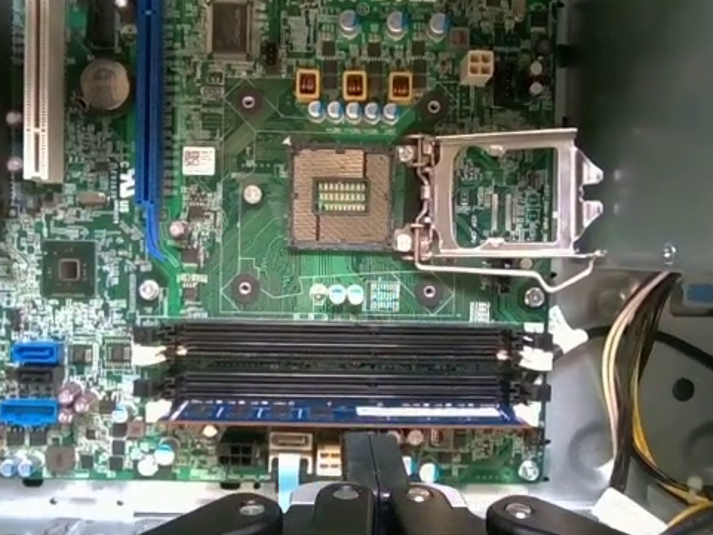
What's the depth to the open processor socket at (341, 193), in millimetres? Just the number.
240
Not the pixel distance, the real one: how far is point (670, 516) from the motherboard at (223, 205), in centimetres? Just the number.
22.5
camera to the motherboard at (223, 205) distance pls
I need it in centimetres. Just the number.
23.8
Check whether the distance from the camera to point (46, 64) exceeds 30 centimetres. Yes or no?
no
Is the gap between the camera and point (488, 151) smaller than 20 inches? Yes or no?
yes
